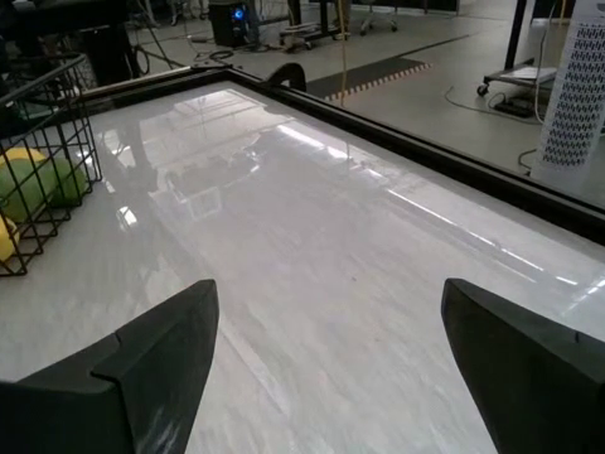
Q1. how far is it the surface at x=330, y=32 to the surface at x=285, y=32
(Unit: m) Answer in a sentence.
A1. The vector from the surface at x=330, y=32 to the surface at x=285, y=32 has a length of 0.615 m.

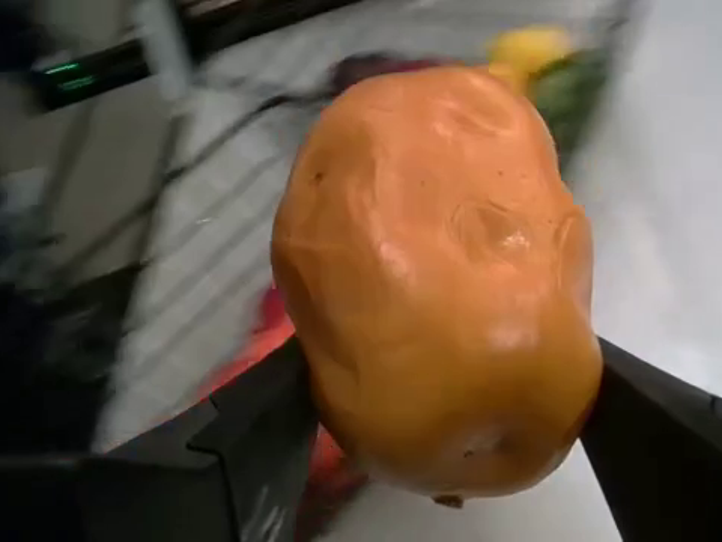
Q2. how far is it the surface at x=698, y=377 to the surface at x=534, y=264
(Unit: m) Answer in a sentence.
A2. The vector from the surface at x=698, y=377 to the surface at x=534, y=264 has a length of 0.249 m.

